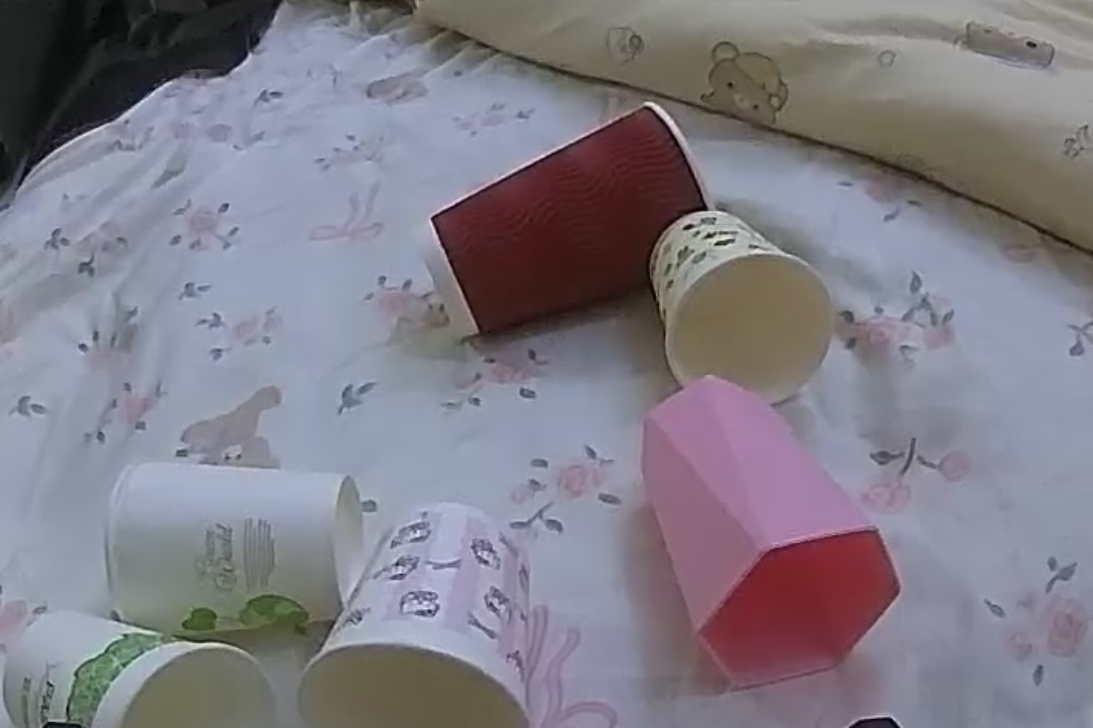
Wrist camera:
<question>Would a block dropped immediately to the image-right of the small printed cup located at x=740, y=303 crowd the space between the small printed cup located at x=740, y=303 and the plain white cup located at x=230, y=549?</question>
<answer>No</answer>
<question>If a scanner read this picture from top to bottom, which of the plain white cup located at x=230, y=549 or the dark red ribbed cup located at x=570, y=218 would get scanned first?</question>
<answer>The dark red ribbed cup</answer>
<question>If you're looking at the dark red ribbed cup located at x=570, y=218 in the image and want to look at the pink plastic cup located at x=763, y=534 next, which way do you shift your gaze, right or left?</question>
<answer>Right</answer>
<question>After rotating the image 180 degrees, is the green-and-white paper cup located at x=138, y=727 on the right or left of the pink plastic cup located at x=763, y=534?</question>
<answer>Right</answer>
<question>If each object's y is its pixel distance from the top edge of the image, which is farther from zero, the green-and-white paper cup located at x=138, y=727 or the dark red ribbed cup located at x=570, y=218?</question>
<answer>The green-and-white paper cup</answer>
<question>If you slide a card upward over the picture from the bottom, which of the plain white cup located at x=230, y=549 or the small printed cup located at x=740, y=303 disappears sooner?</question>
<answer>The plain white cup</answer>
